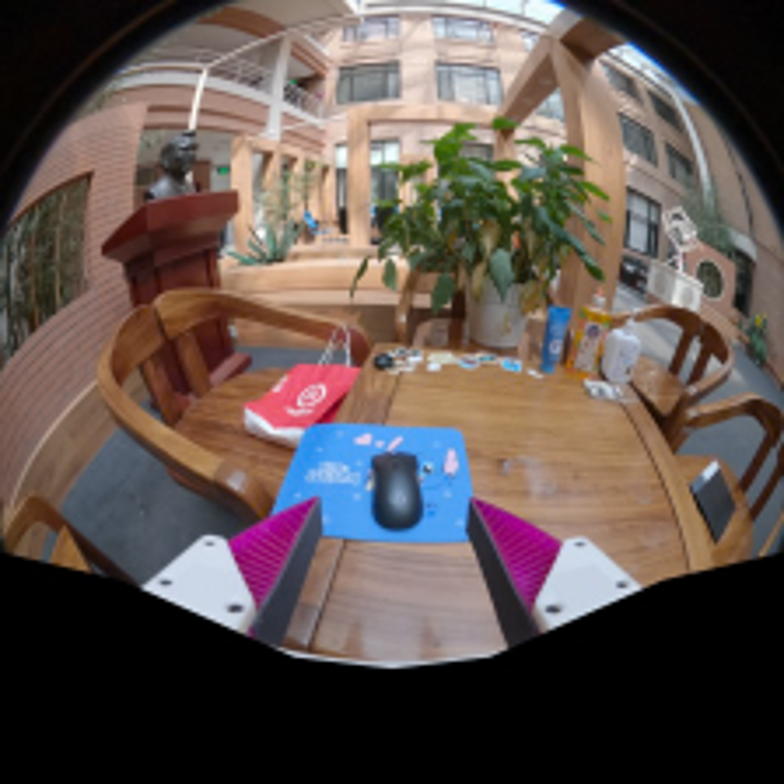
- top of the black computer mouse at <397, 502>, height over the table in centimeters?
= 3.7
